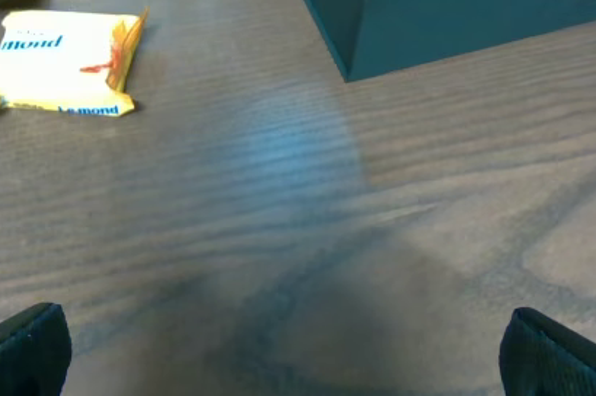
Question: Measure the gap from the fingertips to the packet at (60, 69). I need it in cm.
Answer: 17.4

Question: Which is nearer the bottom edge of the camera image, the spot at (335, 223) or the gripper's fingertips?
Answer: the gripper's fingertips

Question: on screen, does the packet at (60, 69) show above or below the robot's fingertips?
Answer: above

